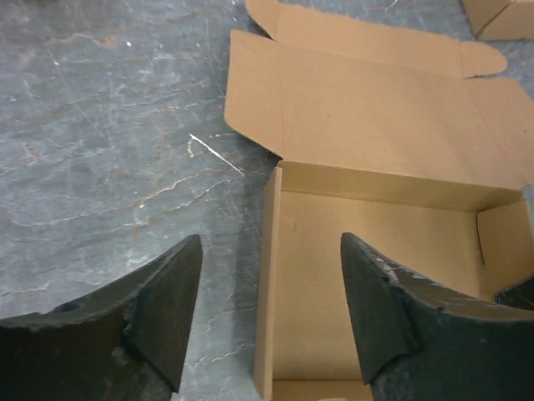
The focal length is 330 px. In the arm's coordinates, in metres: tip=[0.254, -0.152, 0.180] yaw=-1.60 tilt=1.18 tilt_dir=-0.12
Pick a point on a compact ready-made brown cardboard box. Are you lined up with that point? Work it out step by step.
Compact ready-made brown cardboard box: pixel (405, 148)
Where the gripper would land if it went straight down: (228, 271)
Offset right in the picture ≈ 0.165 m
Offset up in the picture ≈ 0.117 m
Picture right, in the arm's axes = (cos(yaw), sin(yaw)) = (cos(-1.60), sin(-1.60)) = (-0.029, -1.000)
Picture up, in the arm's axes = (-sin(yaw), cos(yaw)) = (1.000, -0.029)
Move = offset right × picture right + offset up × picture up = 0.165 × (-0.029, -1.000) + 0.117 × (1.000, -0.029) = (0.112, -0.168) m
Goal = tip + move = (0.254, -0.152) + (0.112, -0.168) = (0.366, -0.320) m
Length of the move = √(0.112² + (-0.168)²) = 0.202 m
Lined up (within 0.02 m)? 0.202 ≥ 0.02, so no
